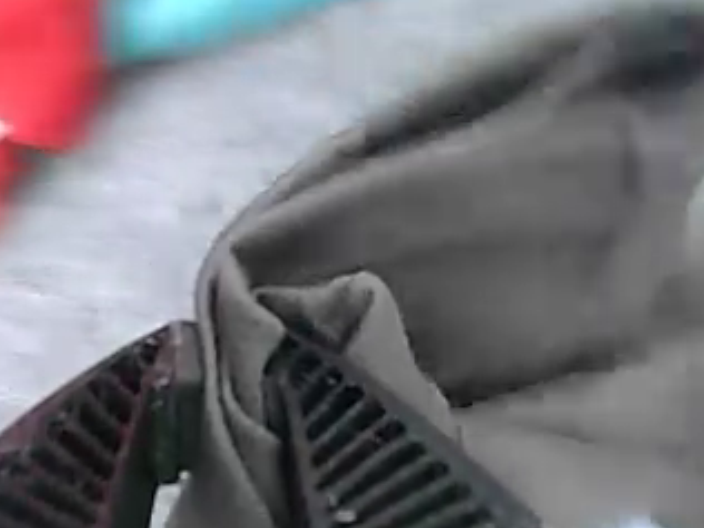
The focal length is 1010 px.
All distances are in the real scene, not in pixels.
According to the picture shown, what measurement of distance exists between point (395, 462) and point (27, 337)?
0.113 metres

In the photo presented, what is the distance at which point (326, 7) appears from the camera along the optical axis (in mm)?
171

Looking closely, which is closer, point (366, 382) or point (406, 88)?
point (366, 382)

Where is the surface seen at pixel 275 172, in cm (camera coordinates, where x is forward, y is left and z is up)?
(18.3, 1.4, 1.7)

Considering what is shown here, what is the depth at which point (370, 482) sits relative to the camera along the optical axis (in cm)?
9.9

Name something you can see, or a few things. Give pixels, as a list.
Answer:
- olive shirt (517, 306)

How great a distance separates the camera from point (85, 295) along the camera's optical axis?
0.623 ft

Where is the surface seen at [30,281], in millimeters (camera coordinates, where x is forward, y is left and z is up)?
(188, 61, -3)

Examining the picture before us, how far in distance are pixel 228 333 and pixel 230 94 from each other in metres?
0.064

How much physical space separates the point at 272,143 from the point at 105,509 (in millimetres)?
96

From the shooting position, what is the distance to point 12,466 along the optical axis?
0.099 meters

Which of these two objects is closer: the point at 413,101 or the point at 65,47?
the point at 65,47

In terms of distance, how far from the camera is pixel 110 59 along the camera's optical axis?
15.5cm

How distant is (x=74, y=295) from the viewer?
19.0cm

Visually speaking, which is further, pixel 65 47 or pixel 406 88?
pixel 406 88

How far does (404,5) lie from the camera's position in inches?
6.77

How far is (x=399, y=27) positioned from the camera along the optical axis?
0.173m
